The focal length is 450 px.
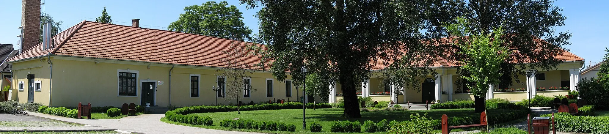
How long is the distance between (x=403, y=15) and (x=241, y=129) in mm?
7271

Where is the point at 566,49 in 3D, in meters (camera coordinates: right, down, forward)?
(13.17, -0.88, 22.47)

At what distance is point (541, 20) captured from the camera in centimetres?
2030

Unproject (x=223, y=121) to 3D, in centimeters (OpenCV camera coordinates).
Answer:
(-307, 205, 1686)

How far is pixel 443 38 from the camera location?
30.3m

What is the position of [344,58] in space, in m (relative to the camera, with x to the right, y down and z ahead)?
(1.66, -0.37, 18.38)

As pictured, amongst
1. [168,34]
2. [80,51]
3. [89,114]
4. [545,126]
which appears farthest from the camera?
[168,34]

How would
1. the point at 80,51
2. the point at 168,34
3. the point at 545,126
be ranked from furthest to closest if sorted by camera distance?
the point at 168,34, the point at 80,51, the point at 545,126

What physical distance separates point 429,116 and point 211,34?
97.7 ft

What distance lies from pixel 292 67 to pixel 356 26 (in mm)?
3390

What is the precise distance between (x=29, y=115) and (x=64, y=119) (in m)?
3.21

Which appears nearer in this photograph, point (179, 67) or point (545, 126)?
point (545, 126)

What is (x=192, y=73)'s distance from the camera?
29953mm

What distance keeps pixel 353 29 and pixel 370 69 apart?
2384mm

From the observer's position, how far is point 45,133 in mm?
13820

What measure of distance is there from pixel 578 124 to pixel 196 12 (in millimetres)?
38329

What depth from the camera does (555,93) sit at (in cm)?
3170

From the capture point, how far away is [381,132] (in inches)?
579

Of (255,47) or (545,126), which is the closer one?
(545,126)

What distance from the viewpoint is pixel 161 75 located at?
2822cm

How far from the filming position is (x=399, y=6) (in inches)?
659

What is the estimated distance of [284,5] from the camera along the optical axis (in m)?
19.3

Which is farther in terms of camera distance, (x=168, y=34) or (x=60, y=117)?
(x=168, y=34)
